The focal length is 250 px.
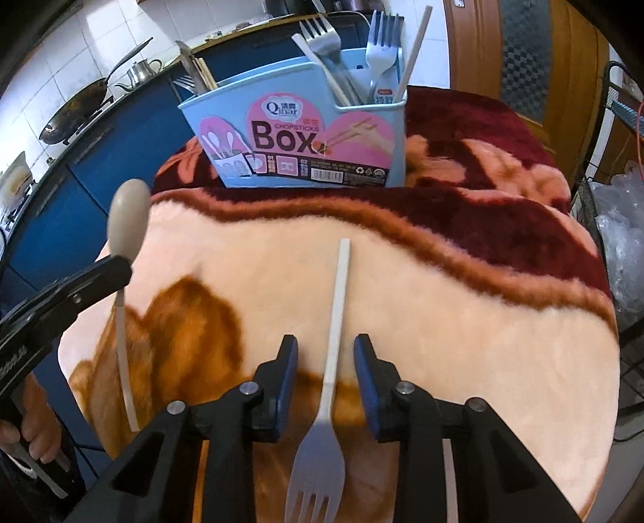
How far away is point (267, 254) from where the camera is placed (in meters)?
0.166

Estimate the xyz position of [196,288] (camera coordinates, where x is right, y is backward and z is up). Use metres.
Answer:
(-0.094, -0.167, -0.006)

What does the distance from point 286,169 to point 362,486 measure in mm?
221

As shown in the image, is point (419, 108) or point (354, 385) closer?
point (354, 385)

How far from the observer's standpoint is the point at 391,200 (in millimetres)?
169

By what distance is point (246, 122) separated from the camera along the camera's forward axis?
0.157 metres

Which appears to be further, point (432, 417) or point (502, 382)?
point (502, 382)

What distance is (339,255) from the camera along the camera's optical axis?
0.500ft

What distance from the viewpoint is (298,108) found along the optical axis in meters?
0.138

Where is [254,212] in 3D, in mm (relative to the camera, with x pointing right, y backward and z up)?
(-57, -195, 56)

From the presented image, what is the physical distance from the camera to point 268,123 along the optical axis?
154 millimetres

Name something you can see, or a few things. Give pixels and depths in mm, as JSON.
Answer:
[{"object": "spoon", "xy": [126, 225], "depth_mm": 106}, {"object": "box", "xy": [298, 137], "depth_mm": 160}, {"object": "white plastic fork", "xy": [336, 322], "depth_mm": 130}]

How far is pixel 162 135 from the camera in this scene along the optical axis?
1.701 feet

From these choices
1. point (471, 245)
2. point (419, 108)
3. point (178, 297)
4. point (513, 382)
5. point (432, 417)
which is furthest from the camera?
point (419, 108)

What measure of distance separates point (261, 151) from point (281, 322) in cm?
13.9

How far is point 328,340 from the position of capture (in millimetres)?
127

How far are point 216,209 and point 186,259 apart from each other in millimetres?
58

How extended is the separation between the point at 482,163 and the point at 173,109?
769 millimetres
